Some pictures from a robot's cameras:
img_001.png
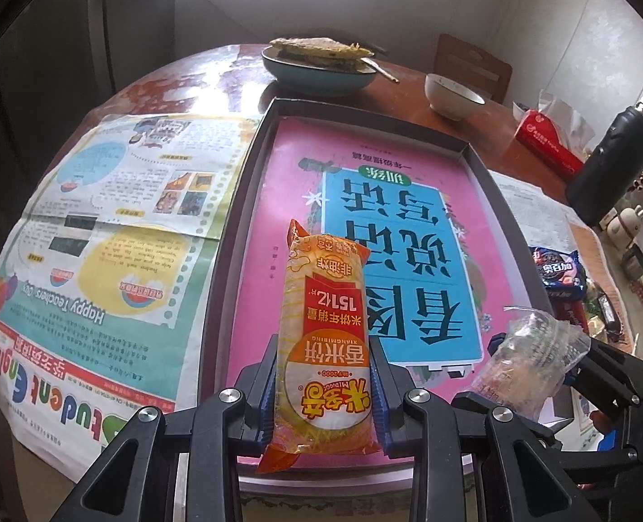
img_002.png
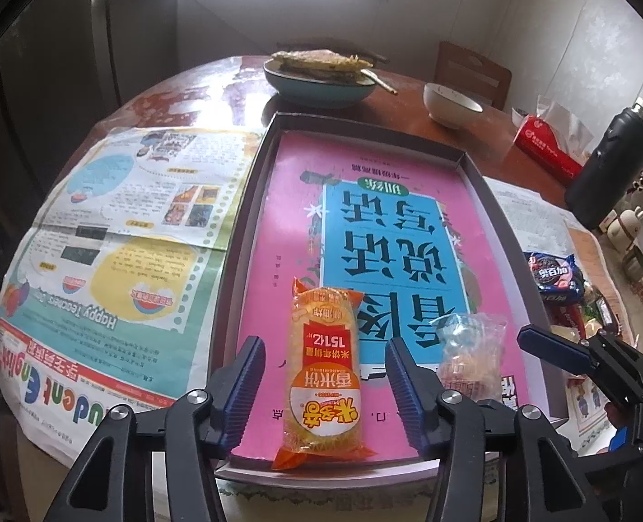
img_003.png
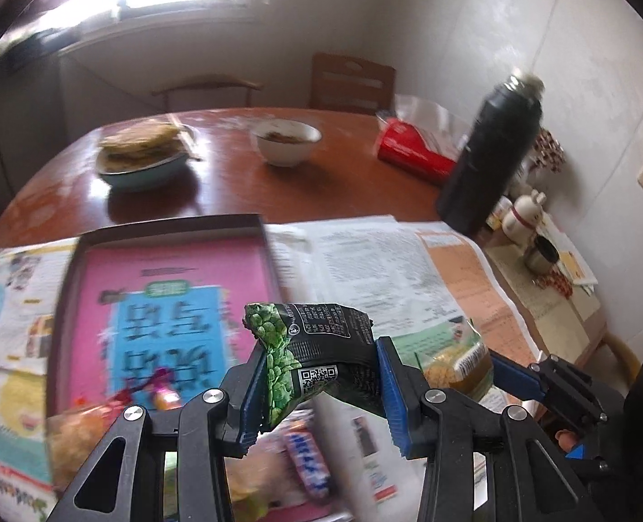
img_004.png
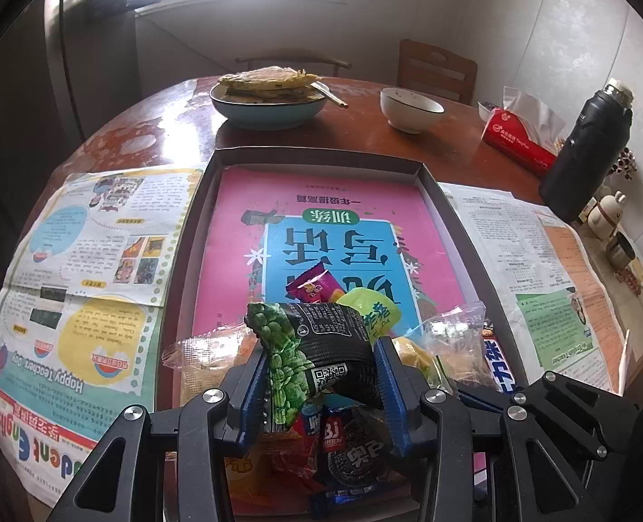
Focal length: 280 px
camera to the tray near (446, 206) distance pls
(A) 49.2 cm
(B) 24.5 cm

B

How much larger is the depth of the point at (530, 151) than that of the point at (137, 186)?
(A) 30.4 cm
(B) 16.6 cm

B

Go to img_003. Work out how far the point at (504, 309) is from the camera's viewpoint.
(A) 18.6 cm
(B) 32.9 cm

B

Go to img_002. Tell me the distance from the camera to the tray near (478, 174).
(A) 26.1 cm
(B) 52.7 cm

A

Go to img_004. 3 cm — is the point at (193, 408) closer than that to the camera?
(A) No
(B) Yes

A

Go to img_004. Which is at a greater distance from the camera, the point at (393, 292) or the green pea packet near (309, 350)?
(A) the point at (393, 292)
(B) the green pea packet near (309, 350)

A

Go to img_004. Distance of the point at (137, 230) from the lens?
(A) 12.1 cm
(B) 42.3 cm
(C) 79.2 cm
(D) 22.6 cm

D

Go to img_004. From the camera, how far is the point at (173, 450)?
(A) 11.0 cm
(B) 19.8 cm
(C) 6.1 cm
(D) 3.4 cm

C

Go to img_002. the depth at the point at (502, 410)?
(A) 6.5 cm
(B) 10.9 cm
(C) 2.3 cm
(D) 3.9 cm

A

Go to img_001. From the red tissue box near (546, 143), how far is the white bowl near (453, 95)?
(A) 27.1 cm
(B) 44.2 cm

A

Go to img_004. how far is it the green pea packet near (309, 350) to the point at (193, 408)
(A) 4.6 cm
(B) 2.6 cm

A

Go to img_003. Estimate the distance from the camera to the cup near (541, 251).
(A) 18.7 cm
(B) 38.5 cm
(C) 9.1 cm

B

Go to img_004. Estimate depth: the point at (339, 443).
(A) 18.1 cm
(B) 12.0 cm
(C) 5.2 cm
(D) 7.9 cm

B

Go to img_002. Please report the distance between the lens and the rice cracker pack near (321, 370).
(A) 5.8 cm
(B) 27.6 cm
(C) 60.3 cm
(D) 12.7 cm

D

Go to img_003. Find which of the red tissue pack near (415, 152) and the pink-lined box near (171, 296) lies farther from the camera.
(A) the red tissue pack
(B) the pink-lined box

A

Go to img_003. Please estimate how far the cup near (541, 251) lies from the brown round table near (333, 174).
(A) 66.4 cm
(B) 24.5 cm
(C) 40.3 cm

C

